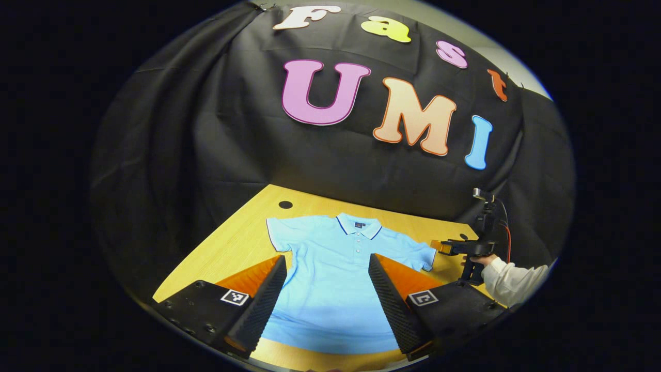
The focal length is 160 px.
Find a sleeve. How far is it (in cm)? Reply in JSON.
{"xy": [290, 230], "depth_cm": 46.5}
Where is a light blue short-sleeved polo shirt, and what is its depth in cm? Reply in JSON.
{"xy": [322, 280], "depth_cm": 32.5}
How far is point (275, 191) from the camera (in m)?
0.653
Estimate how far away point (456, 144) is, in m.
0.503
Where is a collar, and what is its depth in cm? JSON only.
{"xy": [347, 221], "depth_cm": 54.0}
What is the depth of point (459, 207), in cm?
62.1
